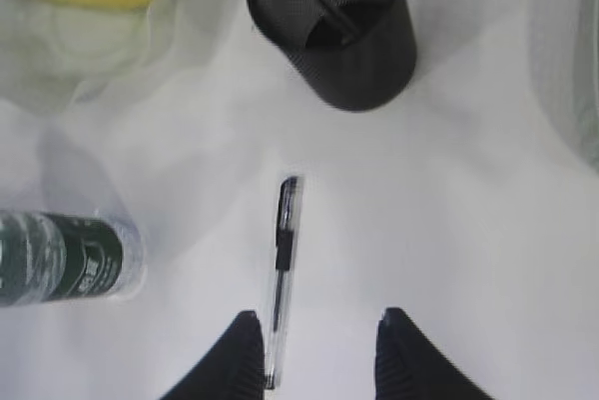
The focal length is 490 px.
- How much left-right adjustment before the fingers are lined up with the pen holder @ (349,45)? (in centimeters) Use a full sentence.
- Centering the tool tip on the pen holder @ (349,45) calls for a sideways translation of 2.0 cm right.
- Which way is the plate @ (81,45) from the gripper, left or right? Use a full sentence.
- To line up with the plate @ (81,45), the gripper must shift left.
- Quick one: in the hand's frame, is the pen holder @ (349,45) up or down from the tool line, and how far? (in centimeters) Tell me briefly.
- You'd move 5.1 cm up.
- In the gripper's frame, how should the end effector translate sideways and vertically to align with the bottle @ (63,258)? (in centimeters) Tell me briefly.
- Shift 15.0 cm left and 7.1 cm down.
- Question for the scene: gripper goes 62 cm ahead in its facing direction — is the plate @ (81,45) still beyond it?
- no
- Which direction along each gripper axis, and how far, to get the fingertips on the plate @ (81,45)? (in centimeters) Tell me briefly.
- Go 19.0 cm left, 3.6 cm up and 34.2 cm forward.
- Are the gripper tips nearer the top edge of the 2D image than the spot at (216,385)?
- Yes.
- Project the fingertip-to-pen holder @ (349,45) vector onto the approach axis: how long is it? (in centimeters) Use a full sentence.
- The remaining forward travel before the fingers are even with the pen holder @ (349,45) is 15.9 cm.
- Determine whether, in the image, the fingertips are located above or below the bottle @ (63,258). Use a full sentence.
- In the image, the fingertips are below the bottle @ (63,258).
